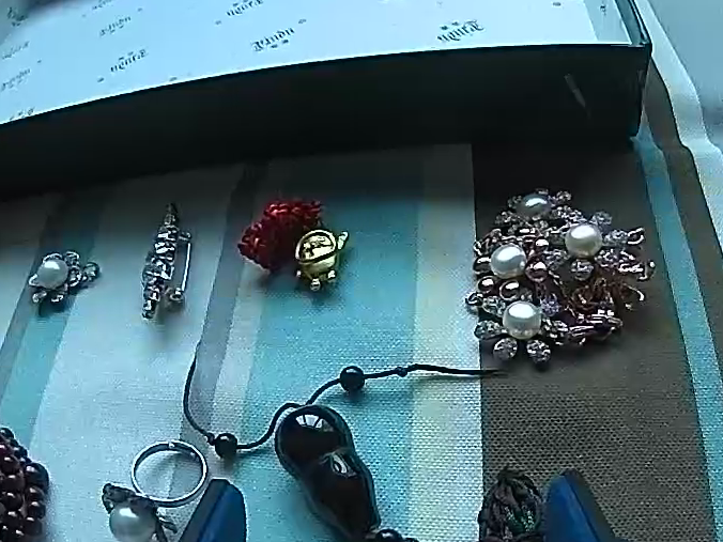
Would shifting the brooch to the left, in the camera's view, reduce its clearance from the black pendant?
Answer: Yes.
To spot the brooch near the beginning of an edge-to-edge sweep of the photo, should the sweep begin at the left or right edge?
Answer: Right.
